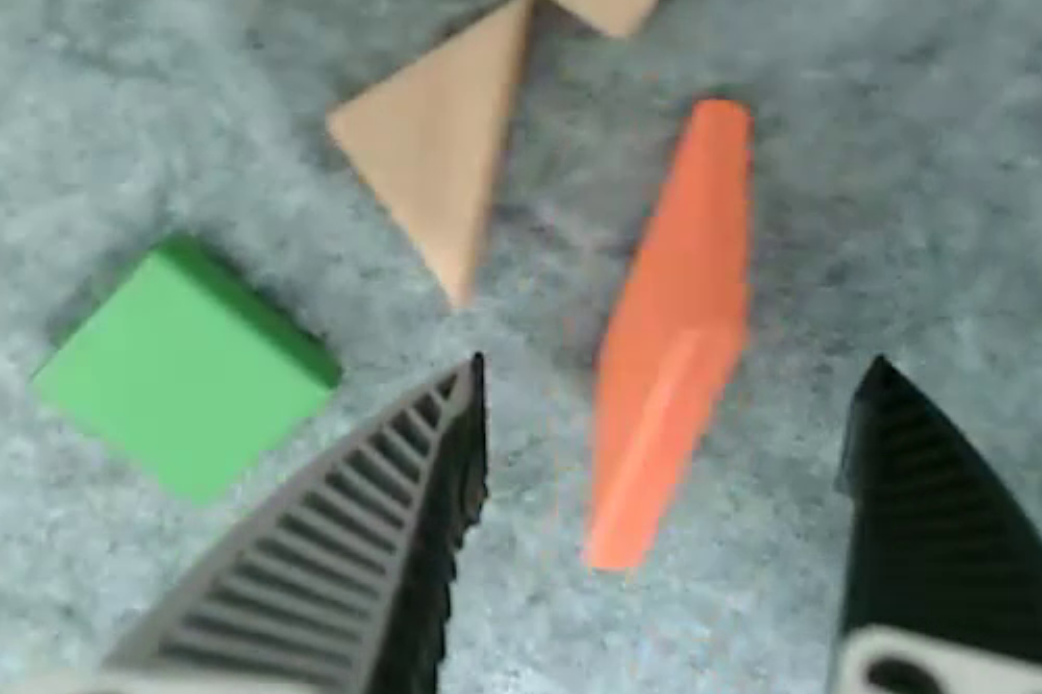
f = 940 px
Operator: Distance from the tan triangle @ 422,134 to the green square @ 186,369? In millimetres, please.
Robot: 58 mm
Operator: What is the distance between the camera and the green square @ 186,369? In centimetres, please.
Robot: 15.2 cm
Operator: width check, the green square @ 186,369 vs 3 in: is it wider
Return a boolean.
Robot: false
